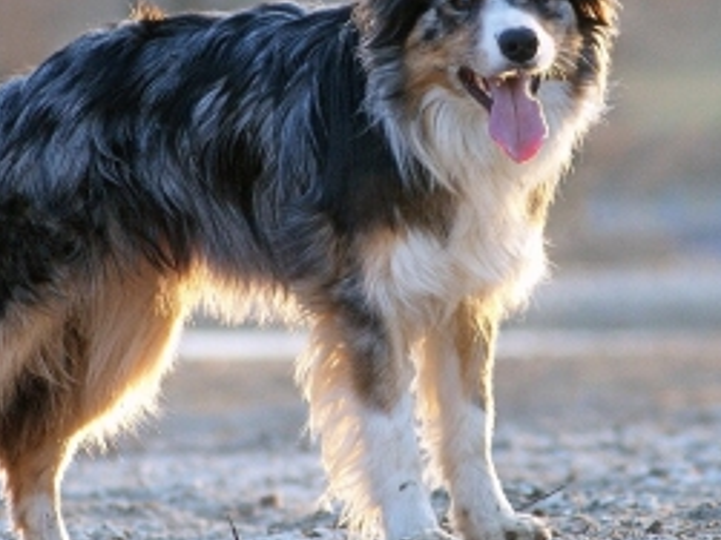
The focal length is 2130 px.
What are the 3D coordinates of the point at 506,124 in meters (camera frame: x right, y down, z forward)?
(0.51, -0.50, 7.38)

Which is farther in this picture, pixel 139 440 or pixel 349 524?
pixel 139 440

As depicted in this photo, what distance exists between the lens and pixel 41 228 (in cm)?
757

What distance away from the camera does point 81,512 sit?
29.7 ft

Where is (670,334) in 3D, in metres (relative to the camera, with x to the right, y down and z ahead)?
(3.36, 0.70, 22.99)

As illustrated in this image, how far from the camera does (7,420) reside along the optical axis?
7.69 m

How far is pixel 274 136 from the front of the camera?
7.54 metres

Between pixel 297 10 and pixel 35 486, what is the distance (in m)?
2.05

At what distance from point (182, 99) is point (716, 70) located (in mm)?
67758

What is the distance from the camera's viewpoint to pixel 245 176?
24.8 feet

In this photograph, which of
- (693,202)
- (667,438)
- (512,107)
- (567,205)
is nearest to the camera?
(512,107)

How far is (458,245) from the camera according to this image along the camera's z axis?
7.36 m

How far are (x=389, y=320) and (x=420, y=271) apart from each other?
7.8 inches

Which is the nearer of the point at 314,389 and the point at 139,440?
the point at 314,389

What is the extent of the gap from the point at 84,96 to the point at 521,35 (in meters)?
1.61

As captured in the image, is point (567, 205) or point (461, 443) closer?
point (461, 443)

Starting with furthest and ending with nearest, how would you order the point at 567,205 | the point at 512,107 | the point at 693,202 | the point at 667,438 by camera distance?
1. the point at 693,202
2. the point at 567,205
3. the point at 667,438
4. the point at 512,107

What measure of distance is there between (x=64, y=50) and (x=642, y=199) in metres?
51.8

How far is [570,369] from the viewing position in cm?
1721

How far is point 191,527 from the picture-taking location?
868 cm

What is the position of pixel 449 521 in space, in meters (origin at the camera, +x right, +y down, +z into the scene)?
(0.34, 0.96, 8.20)

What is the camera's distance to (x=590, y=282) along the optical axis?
31.2 meters

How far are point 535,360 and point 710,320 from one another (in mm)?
7269
